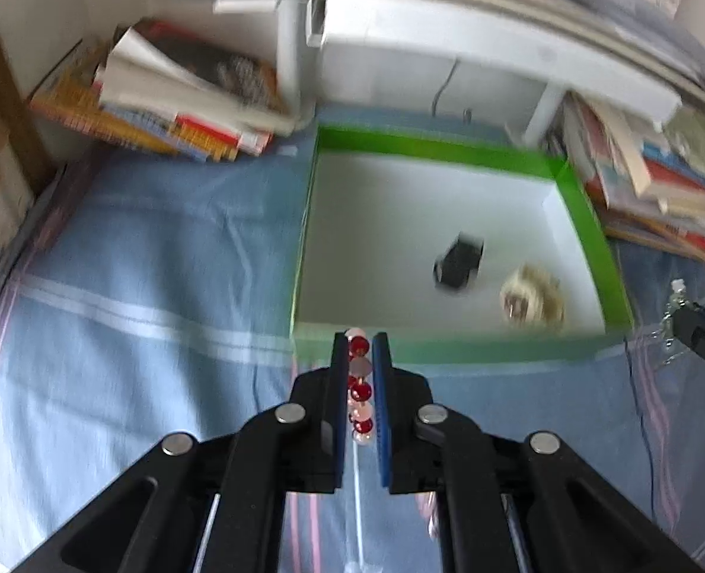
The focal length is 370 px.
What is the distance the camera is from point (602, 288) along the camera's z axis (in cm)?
28.6

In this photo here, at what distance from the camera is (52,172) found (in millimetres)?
318

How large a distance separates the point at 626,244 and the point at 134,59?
588 mm

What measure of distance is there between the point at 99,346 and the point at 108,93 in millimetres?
222

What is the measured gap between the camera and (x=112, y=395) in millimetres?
246

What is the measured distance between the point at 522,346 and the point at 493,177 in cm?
20.6

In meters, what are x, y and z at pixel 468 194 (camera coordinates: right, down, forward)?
(0.129, -0.101, 0.380)

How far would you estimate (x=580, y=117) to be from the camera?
0.349 m

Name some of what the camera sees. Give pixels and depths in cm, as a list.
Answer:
- blue striped cloth (131, 325): 27.7 cm
- white floor (387, 269): 33.0 cm

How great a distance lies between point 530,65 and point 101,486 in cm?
41.4

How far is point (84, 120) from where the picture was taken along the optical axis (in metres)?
0.301

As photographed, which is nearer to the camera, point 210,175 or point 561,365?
point 561,365

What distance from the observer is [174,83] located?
278 millimetres

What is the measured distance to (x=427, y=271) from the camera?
33.3 cm

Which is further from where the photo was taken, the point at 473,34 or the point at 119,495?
the point at 473,34

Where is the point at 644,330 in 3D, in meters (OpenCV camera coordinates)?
(0.334, 0.060, 0.318)

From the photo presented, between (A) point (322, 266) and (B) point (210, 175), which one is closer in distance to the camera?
(A) point (322, 266)

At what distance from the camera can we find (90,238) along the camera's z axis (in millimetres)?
314
